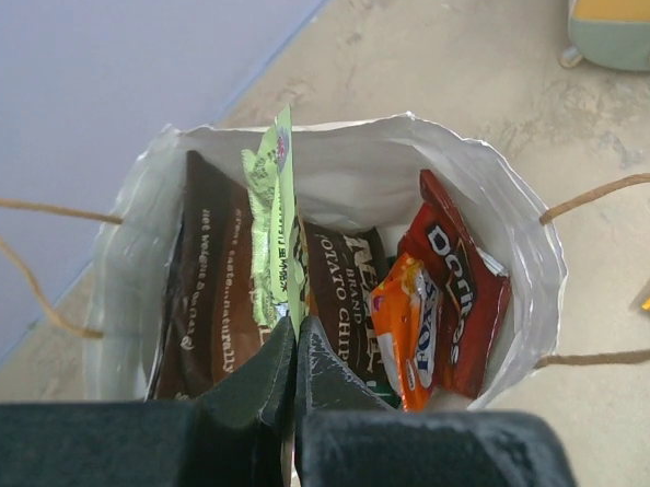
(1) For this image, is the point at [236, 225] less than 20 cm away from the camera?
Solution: no
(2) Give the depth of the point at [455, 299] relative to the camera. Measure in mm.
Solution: 381 mm
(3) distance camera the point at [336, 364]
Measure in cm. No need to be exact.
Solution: 10 cm
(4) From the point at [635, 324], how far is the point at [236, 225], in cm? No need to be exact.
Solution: 44 cm
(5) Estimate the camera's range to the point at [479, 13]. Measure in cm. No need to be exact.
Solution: 59 cm
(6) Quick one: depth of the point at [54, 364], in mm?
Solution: 522 mm
